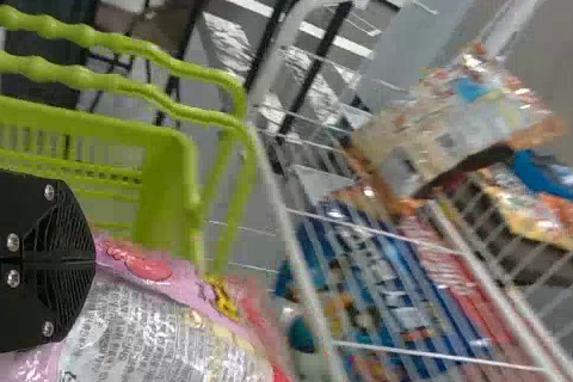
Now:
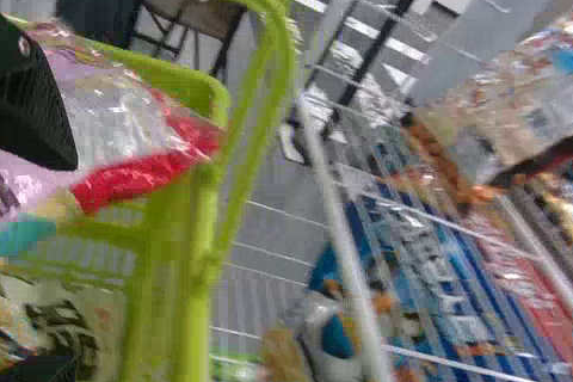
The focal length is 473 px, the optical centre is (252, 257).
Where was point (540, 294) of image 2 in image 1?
[462, 283]
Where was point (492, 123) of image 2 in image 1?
[413, 145]
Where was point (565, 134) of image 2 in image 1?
[467, 153]
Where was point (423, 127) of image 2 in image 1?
[358, 149]
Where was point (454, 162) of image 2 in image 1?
[384, 180]
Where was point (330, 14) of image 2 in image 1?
[271, 62]
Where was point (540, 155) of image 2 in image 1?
[451, 171]
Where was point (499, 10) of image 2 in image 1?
[429, 11]
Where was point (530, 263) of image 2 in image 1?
[454, 257]
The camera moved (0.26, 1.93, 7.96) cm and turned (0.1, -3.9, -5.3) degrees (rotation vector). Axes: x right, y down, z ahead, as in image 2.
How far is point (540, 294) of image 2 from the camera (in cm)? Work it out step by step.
Match in image 1: (462, 283)
Lens distortion: small
Corrected for the turn = (462, 283) rotated by (-0.1, 3.9, 5.3) degrees = (498, 306)
Parallax in x = 498 - 540 = -42 px
Pixels from centre = 498 - 252 = 246 px
Depth = (focal length * move right - pixels from centre * move ahead) / parallax = (473 * 0.26 - 246 * 7.96) / (-42) = (122.98 - 1958.16) / (-42) = -1835.18 / (-42) = 43.7 cm
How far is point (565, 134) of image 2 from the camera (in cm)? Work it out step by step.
Match in image 1: (467, 153)
Lens distortion: small
Corrected for the turn = (467, 153) rotated by (-0.1, 3.9, 5.3) degrees = (516, 173)
Parallax in x = 516 - 565 = -49 px
Pixels from centre = 516 - 252 = 264 px
Depth = (focal length * move right - pixels from centre * move ahead) / parallax = (473 * 0.26 - 264 * 7.96) / (-49) = (122.98 - 2101.44) / (-49) = -1978.46 / (-49) = 40.4 cm
